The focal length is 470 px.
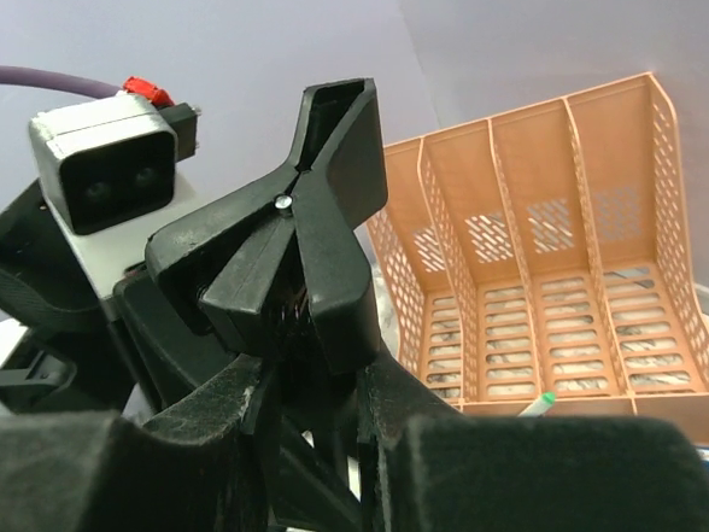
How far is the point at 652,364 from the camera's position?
546 millimetres

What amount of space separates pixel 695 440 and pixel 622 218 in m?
0.269

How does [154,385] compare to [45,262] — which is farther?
[45,262]

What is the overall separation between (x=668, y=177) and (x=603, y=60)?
0.149 meters

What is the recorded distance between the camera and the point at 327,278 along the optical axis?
0.301 ft

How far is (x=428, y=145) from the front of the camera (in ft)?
1.905

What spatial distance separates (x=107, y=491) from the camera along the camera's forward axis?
0.107 feet

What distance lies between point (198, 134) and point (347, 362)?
672 millimetres

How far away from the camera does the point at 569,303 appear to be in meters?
0.650

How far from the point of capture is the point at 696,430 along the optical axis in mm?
455

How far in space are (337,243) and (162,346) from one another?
8.6 centimetres

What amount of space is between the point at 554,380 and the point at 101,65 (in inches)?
27.49

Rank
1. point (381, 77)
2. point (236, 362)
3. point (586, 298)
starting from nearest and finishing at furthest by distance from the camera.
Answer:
point (236, 362) < point (586, 298) < point (381, 77)

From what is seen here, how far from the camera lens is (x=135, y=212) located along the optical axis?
188 mm

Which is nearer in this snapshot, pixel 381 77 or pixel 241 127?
pixel 241 127

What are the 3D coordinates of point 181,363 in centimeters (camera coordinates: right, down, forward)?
(-5.6, 3.2, 15.1)

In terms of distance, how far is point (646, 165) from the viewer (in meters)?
0.543

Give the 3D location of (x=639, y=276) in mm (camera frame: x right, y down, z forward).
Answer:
(382, 15, 634)

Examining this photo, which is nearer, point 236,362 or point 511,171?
point 236,362

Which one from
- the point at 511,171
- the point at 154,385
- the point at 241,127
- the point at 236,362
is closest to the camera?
the point at 236,362

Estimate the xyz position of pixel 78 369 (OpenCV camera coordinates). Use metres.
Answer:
(-0.151, 0.057, 0.253)

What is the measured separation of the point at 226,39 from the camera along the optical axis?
0.661 metres

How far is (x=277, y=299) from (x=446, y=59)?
29.73 inches
